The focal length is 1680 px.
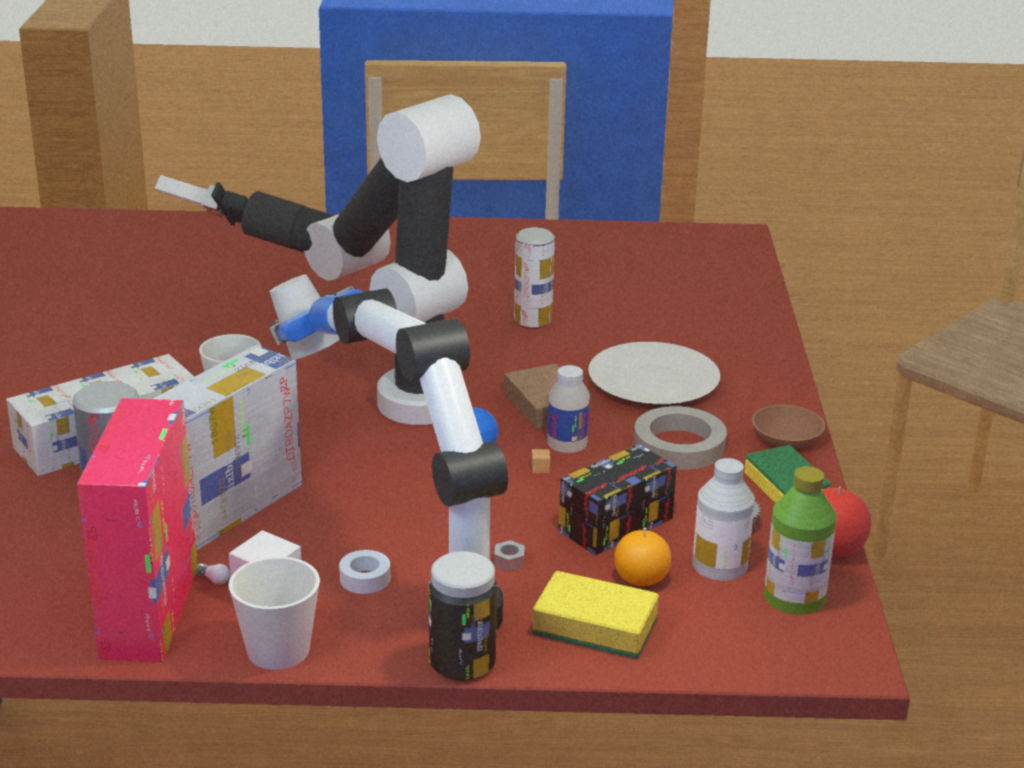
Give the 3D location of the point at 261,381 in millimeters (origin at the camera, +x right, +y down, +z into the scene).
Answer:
(-277, -3, 1861)

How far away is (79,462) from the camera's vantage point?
201.1cm

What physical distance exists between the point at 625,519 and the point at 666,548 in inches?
3.48

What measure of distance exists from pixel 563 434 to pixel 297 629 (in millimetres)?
510

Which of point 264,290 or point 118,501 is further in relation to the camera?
point 264,290

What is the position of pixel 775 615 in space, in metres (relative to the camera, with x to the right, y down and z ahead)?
(0.277, 0.243, 1.770)

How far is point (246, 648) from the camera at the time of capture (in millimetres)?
1683

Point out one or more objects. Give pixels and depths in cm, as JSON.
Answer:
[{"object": "bottle", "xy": [723, 523], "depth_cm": 179.0}, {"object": "box", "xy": [616, 498], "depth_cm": 184.6}]

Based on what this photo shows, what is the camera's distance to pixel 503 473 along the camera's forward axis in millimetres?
1651

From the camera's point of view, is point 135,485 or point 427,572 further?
point 427,572

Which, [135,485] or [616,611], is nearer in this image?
[135,485]

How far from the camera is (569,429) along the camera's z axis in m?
2.040

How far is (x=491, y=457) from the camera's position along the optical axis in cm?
165.0

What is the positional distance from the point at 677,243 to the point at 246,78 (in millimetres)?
3742

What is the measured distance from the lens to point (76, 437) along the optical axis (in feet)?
6.544

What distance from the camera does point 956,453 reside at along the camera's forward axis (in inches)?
150.19

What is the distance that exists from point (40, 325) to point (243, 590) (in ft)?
2.638

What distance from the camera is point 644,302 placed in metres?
2.433
